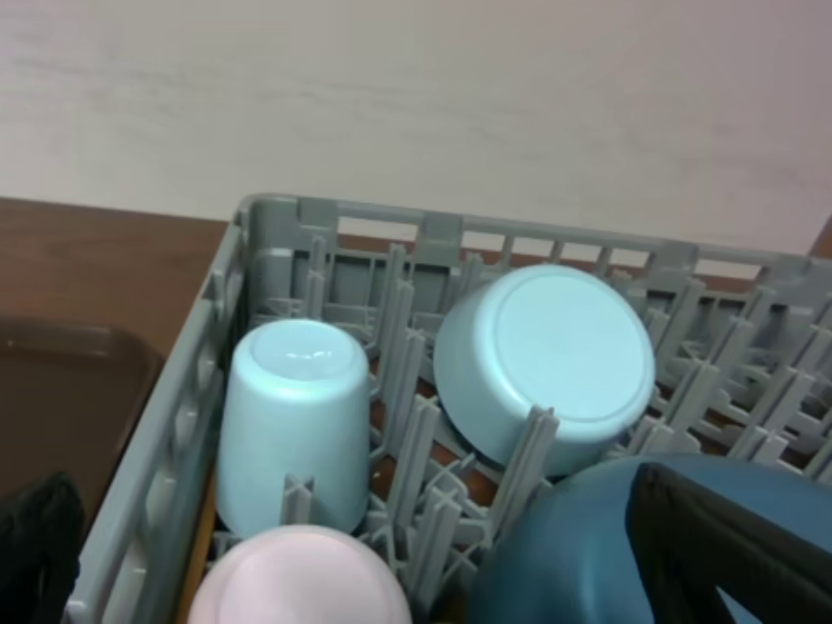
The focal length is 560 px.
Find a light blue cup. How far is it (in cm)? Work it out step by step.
Position in the image: (295, 432)
Opposite edges: (222, 429), (368, 429)
Size in the image = 368 − 222 = 146 px
Actual size ≈ 6.1 cm
Depth = focal length × actual size / size in the image = 560 × 6.1 / 146 = 23.4 cm
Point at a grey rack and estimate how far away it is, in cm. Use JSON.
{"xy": [775, 396], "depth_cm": 38.7}
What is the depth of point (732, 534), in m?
0.072
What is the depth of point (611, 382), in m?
0.278
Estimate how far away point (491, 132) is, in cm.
56.6
